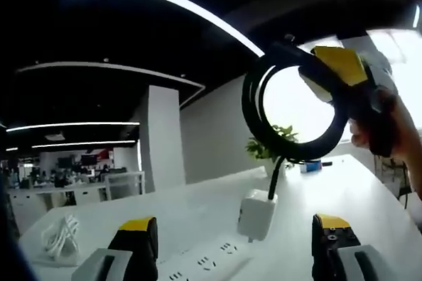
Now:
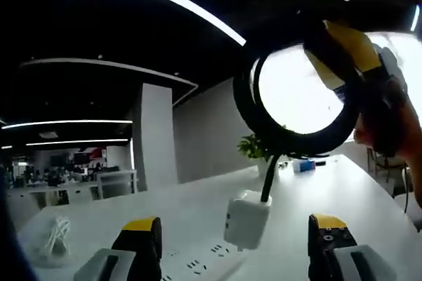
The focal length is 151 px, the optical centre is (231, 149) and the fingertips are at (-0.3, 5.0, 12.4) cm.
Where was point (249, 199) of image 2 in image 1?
[257, 197]
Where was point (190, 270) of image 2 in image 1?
[200, 266]
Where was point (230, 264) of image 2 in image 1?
[239, 261]
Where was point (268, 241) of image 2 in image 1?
[275, 239]
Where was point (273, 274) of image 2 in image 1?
[280, 271]
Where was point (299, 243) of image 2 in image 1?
[305, 241]
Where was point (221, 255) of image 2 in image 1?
[229, 253]
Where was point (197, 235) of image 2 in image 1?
[205, 235]
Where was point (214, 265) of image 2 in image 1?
[224, 261]
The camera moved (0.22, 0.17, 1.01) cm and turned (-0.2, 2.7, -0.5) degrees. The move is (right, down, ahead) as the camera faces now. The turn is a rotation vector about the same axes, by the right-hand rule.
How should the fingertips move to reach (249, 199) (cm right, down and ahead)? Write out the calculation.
Match in image 1: (257, 197)
Lens distortion: small
Without the rotation = (257, 197) rotated by (0.2, -2.7, 0.5) degrees = (249, 196)
Parallax in y = 196 - 199 = -3 px, too small to triangulate
Estimated depth ~ 10.0 cm
Right of the camera ~ 1.2 cm
Down from the camera ~ 3.5 cm
Offset = (right, down, depth) - fingertips = (1.2, 3.5, 10.0) - (-0.3, 5.0, 12.4) = (1.5, -1.5, -2.4) cm
Is that point where the fingertips would close? maybe
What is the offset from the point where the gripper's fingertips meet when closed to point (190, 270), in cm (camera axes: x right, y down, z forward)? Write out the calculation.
Match in image 1: (200, 266)
Lens distortion: too large to triangulate
Estimated depth ~ 13.3 cm
Right of the camera ~ -4.9 cm
Down from the camera ~ 14.5 cm
Offset = (right, down, depth) - fingertips = (-4.9, 14.5, 13.3) - (-0.3, 5.0, 12.4) = (-4.6, 9.5, 0.9) cm
Is that point where the fingertips would close? no
